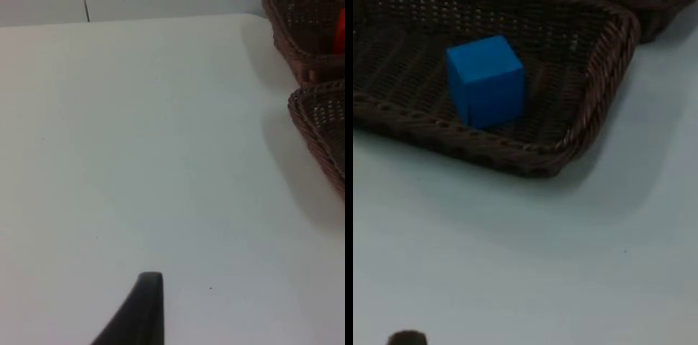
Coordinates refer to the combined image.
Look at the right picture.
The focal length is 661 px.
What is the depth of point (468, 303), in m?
0.453
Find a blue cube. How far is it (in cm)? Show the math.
Position in the image: (485, 80)
Edges: (477, 40), (498, 124)
Size in the image = sqrt((498 - 477)^2 + (124 - 40)^2) = 87 px
Physical size ≈ 7.0 cm
Depth = focal length * physical size / size in the image = 661 * 7.0 / 87 = 53.2 cm
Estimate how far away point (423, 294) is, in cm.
45.9
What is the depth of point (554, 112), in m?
0.552
